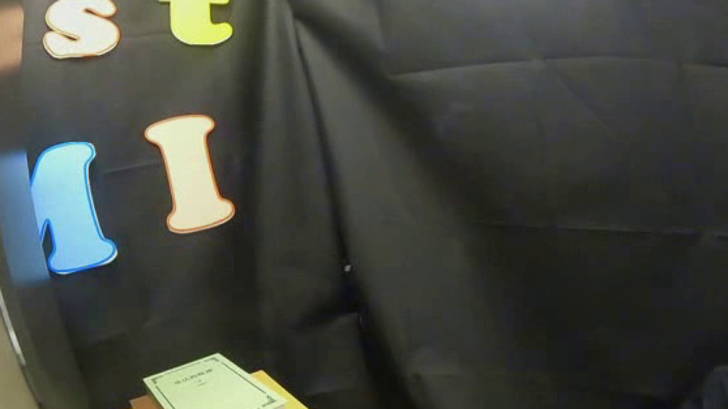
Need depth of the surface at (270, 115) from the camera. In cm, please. 102.0 cm
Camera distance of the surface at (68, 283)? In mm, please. 674 mm
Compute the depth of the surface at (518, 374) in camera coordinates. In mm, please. 815 mm
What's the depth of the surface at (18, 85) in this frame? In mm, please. 485 mm
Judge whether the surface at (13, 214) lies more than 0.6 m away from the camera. no
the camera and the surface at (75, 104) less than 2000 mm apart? yes
